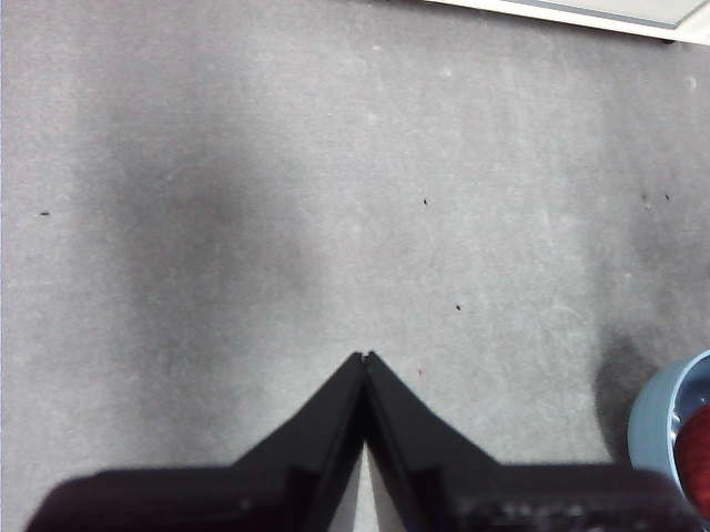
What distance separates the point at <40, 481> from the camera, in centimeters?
~23.0 centimeters
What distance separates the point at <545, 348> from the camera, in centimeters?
~33.4 centimeters
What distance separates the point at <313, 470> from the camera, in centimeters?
~7.4 centimeters
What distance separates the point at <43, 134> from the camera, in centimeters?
~26.9 centimeters
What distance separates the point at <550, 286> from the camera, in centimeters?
~34.8 centimeters
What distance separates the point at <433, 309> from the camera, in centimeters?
~31.5 centimeters
